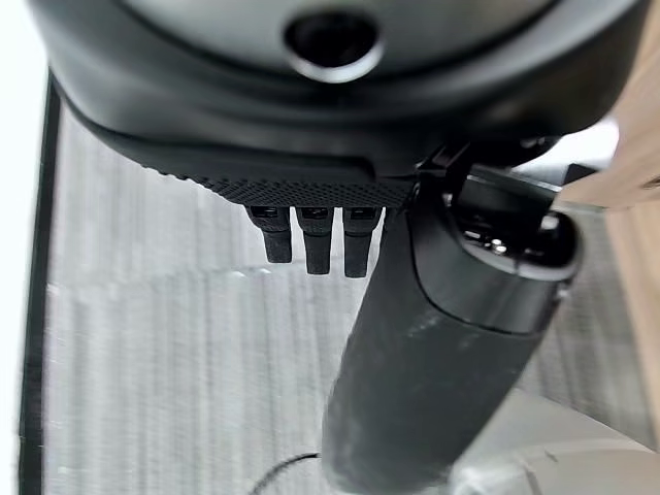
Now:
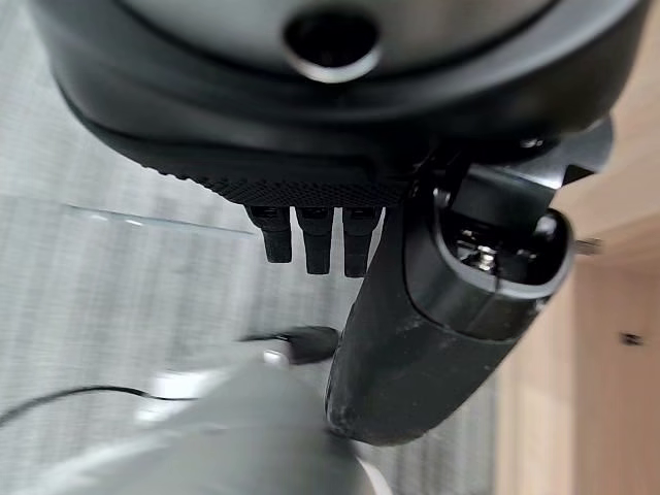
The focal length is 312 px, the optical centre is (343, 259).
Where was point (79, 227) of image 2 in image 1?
[227, 283]
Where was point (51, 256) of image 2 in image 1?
[211, 311]
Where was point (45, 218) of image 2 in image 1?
[200, 281]
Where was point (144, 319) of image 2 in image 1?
[293, 346]
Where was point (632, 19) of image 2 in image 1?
on the gripper
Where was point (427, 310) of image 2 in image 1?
on the gripper
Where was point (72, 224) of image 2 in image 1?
[221, 281]
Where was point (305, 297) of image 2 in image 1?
hidden
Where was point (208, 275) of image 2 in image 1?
[334, 300]
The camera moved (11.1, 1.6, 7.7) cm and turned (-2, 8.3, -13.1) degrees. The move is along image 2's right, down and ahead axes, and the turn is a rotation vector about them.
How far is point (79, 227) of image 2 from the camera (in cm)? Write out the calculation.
Same point in image 1: (227, 283)
Lens distortion: small
Corrected for the turn = (227, 283) rotated by (2, -8.3, 13.1) degrees = (171, 239)
Disparity in x = 171 - 79 = 92 px
Pixels from centre = 171 - 343 = -172 px
Depth = (focal length * move right - pixels from centre * move ahead) / disparity = (312 * 11.1 - (-172) * 7.7) / 92 = (3463.2 - (-1324.4)) / 92 = 4787.6 / 92 = 52.0 cm
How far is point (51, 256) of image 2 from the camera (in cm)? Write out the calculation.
Same point in image 1: (211, 311)
Lens distortion: small
Corrected for the turn = (211, 311) rotated by (2, -8.3, 13.1) degrees = (147, 265)
Disparity in x = 147 - 51 = 96 px
Pixels from centre = 147 - 343 = -196 px
Depth = (focal length * move right - pixels from centre * move ahead) / disparity = (312 * 11.1 - (-196) * 7.7) / 96 = (3463.2 - (-1509.2)) / 96 = 4972.4 / 96 = 51.8 cm
